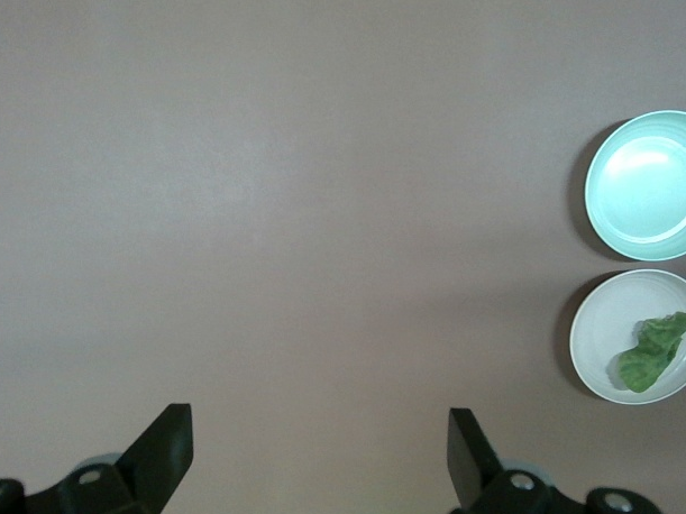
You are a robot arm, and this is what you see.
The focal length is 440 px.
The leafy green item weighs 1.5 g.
Q: what is distance of the lettuce at (656, 349) to the camera
In millimeters, please.
A: 590 mm
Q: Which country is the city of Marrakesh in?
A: Morocco
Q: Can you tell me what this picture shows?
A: Two dark gripper fingers reach in over a plain greyish-beige surface, with a turquoise dish and a white dish holding a green leaf at the right edge.
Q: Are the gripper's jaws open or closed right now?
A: Open
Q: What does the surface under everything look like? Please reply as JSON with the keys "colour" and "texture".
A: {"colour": "greyish beige", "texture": "smooth"}
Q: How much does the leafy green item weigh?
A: 1.5 g
